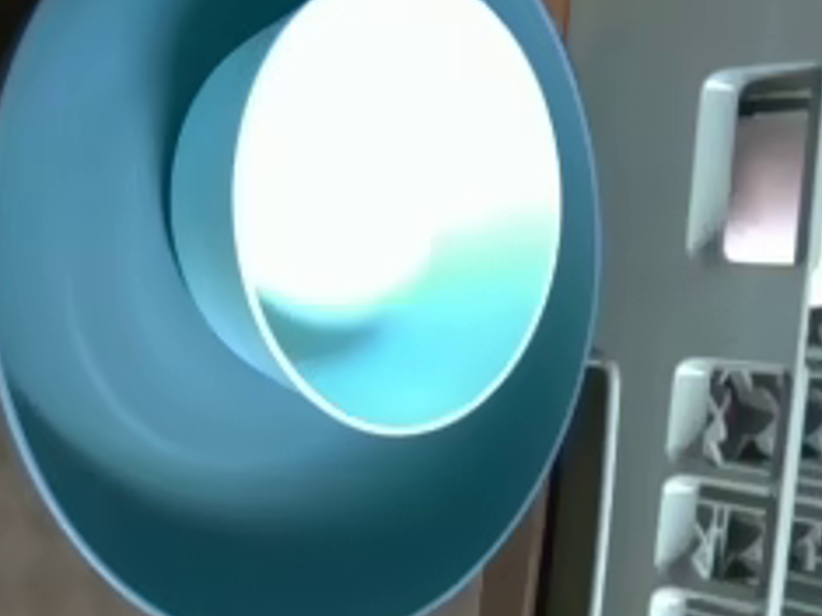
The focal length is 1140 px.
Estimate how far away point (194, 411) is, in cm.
31.9
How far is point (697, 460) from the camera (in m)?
0.39
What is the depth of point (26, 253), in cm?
26.8
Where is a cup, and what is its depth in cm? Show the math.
Pixel: (369, 201)
Edge pixels: (234, 52), (526, 344)
Span in the image = sqrt((526 - 234)^2 + (344 - 52)^2) = 413 px
Actual span: about 11.6 cm
Distance = focal length * actual span / span in the image = 1140 * 11.6 / 413 = 32.0 cm
